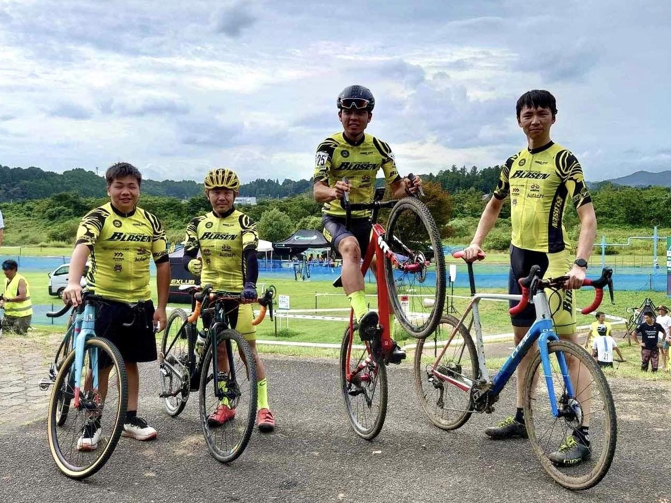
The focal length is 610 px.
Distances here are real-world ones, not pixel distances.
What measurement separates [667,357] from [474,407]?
14716 mm

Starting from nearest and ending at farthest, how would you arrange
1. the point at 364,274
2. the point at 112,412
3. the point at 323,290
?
the point at 364,274
the point at 112,412
the point at 323,290

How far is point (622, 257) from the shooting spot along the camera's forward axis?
54834 millimetres

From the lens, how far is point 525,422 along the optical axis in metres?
4.37

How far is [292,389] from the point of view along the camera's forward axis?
669 centimetres

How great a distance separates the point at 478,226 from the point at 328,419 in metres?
2.23

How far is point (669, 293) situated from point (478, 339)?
3242 cm

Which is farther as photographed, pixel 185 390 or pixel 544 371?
pixel 185 390

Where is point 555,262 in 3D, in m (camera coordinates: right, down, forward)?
(1.66, 0.08, 4.54)

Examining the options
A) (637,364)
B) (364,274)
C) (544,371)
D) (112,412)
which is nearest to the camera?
(544,371)

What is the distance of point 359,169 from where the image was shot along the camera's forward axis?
16.7 feet

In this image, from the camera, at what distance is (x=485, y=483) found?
13.2ft

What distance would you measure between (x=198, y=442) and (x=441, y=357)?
2172 mm

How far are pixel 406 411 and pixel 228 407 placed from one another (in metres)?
1.69

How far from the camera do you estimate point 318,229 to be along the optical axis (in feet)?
180

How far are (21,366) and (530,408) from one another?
6.85m

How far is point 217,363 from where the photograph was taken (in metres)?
5.05

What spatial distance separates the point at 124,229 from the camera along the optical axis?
5.06 meters

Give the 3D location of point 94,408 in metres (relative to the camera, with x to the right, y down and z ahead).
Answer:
(-1.82, 1.19, 4.70)

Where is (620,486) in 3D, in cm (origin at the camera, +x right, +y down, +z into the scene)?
(185, 153, 391)

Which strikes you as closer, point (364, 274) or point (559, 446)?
point (559, 446)

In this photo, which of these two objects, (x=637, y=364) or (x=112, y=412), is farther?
(x=637, y=364)

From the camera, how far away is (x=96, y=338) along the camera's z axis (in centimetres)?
469
